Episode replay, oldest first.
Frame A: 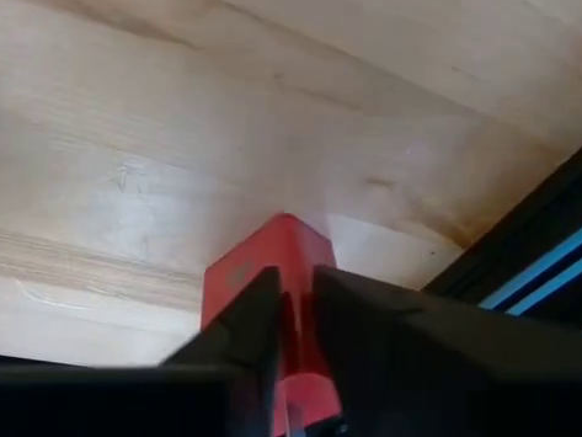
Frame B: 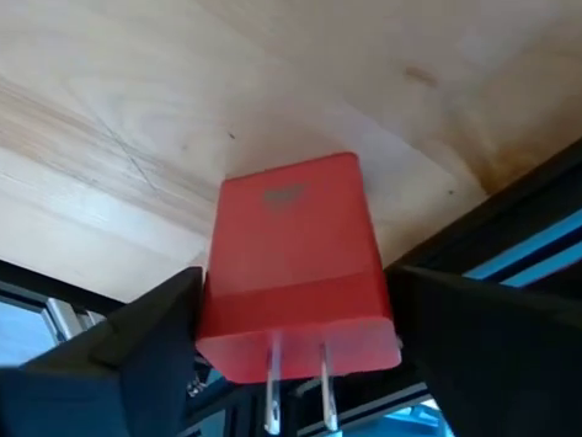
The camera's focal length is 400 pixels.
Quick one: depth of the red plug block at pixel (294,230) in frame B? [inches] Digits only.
4.2
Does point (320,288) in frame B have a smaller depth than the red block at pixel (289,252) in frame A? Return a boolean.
true
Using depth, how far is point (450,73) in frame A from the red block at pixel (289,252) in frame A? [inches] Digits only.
2.5
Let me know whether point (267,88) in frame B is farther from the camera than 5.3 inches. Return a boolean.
false
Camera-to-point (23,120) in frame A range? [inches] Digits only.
3.9
